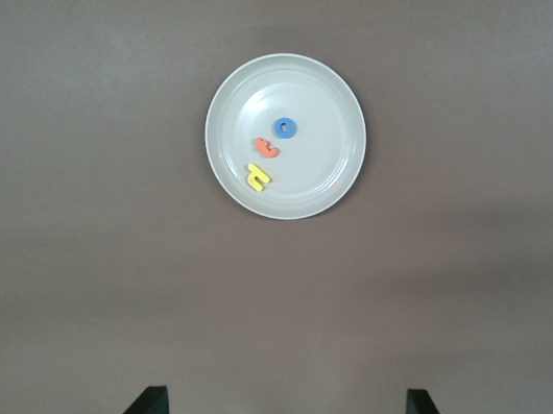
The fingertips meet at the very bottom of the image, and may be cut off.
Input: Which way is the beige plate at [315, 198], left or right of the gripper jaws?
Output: right
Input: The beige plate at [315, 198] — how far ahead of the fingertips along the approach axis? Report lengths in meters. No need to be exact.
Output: 0.38
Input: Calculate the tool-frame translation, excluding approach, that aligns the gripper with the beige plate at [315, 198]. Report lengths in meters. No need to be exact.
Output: 0.01 right / 0.09 up
